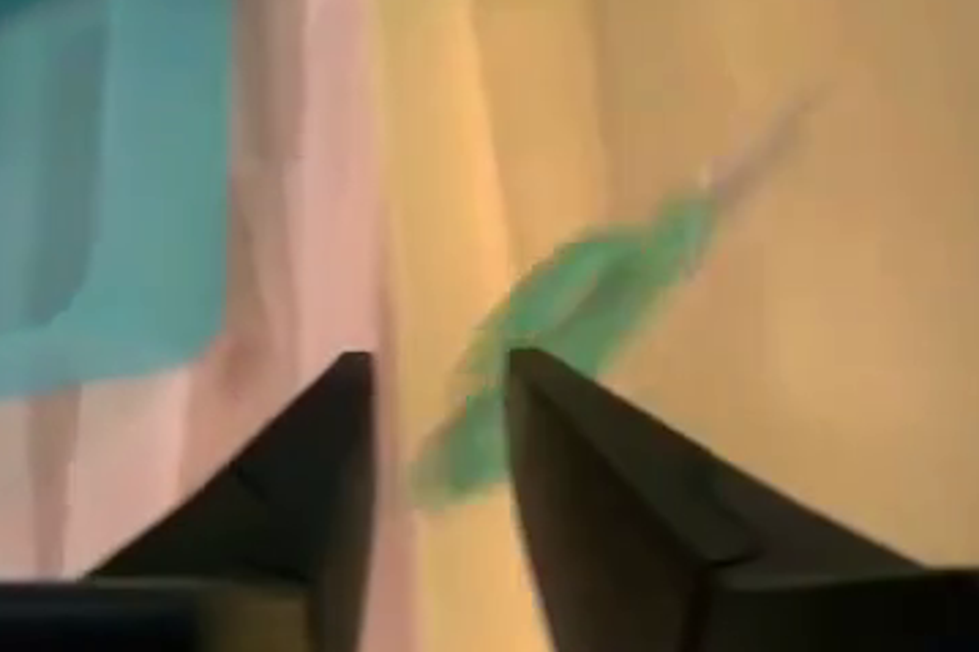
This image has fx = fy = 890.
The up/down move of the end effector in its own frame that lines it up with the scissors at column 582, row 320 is 0.041 m down.
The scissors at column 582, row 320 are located 0.123 m from the end effector's fingertips.
